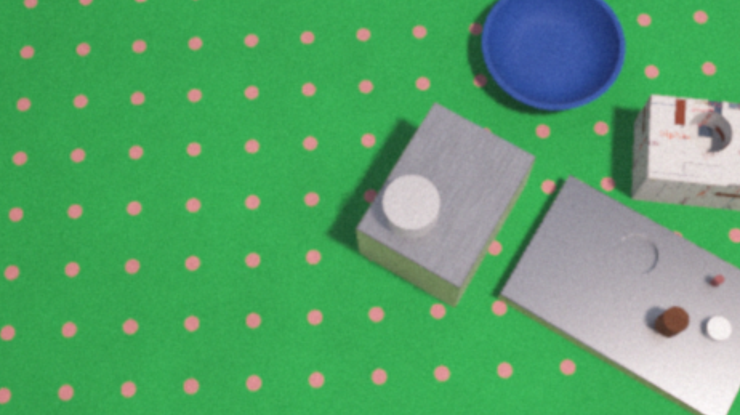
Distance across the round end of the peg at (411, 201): 3 cm
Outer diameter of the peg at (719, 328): 1 cm
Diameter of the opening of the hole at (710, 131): 2 cm
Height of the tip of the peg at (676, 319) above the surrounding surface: 2 cm
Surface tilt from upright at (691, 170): 90°
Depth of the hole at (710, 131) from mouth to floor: 2 cm
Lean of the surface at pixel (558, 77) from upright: 90°
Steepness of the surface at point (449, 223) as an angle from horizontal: 0°
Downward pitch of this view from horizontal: 74°
